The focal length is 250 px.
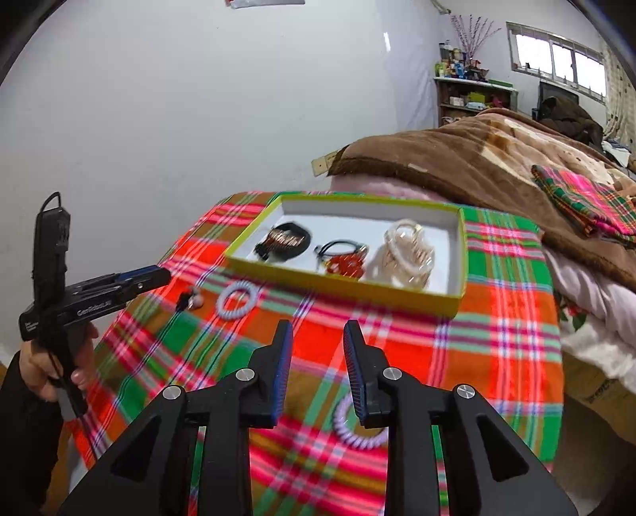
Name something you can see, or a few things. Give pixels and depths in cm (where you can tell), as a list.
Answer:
- lilac coil hair tie [354, 431]
- yellow-green box [346, 292]: 24.0 cm

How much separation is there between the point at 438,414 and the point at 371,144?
0.552 meters

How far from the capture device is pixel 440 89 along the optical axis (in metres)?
1.523

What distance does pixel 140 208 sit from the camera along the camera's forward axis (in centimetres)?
72.3

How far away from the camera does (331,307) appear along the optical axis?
9.69 inches

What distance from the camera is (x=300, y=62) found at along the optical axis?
837 mm

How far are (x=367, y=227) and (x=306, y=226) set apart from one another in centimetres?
9.1

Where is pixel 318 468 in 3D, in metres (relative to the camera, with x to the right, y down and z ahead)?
(0.002, 0.150, 0.136)

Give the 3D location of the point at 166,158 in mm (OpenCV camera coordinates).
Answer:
(-548, -398, 713)

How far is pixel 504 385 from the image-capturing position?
0.459ft

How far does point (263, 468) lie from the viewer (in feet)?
0.457

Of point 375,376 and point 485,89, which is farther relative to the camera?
point 485,89

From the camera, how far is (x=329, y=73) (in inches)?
37.60

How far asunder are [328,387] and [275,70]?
1147 mm

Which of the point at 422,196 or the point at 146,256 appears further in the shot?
the point at 146,256

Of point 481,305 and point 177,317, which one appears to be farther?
point 177,317

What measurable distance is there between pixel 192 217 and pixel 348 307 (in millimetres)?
873

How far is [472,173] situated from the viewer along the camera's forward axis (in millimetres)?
414
